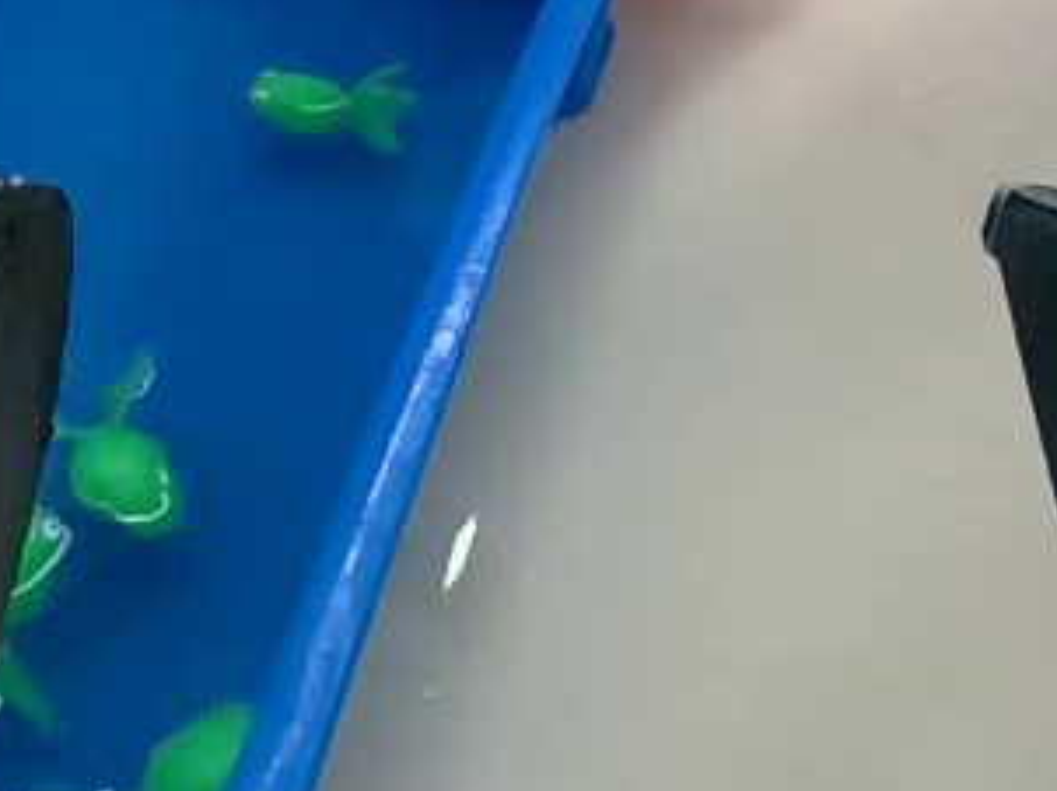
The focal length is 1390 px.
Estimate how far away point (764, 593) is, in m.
0.28
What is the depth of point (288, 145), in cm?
33.4
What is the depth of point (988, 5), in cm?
43.4
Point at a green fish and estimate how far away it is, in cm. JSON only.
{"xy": [306, 106], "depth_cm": 33.4}
